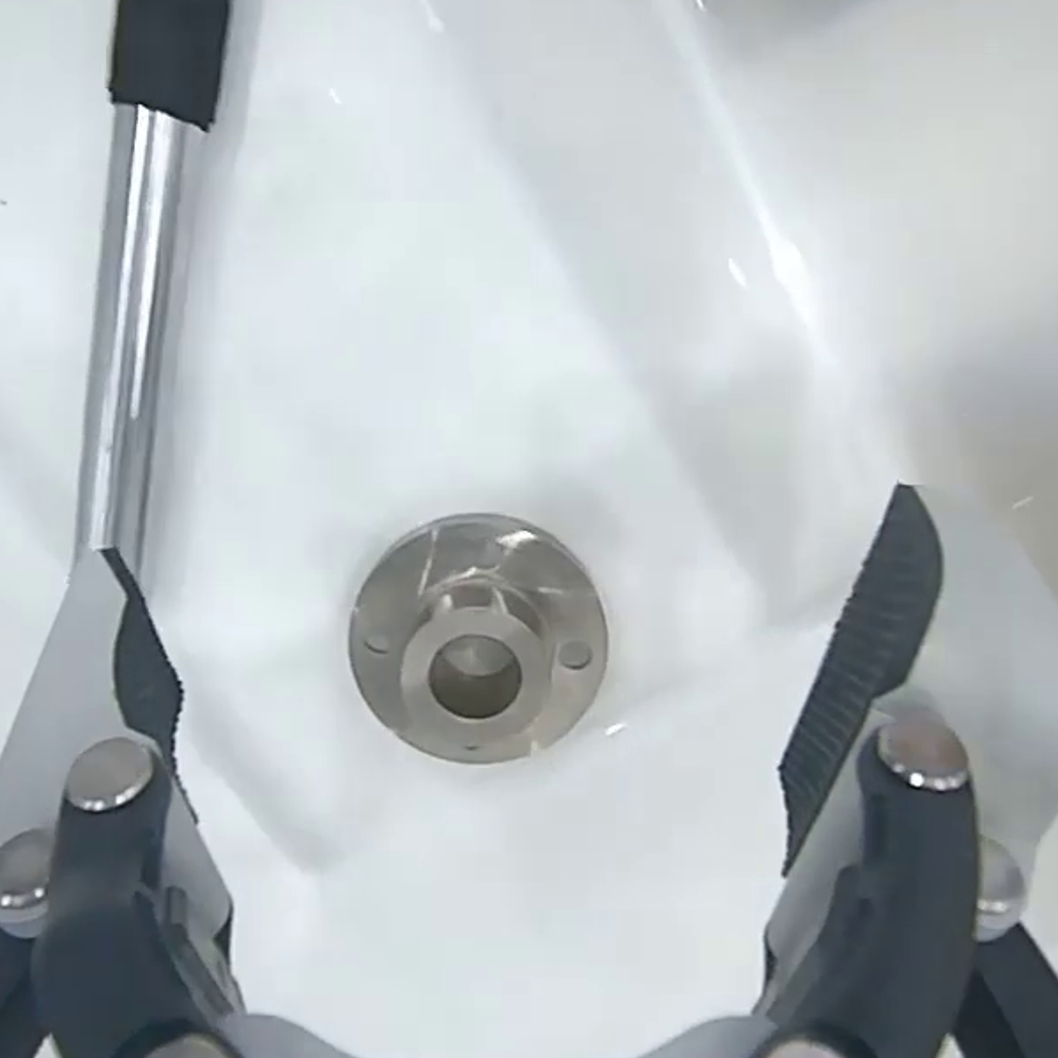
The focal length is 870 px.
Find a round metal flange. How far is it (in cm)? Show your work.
Position in the image: (482, 653)
Opposite edges: (391, 728), (569, 550)
Span in the image = sqrt((569 - 391)^2 + (728 - 550)^2) = 252 px
Actual span: about 5.6 cm
Distance from the camera = focal length * actual span / span in the image = 870 * 5.6 / 252 = 19.3 cm
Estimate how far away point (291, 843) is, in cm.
20.4
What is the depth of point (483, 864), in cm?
19.9
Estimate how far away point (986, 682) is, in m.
0.085
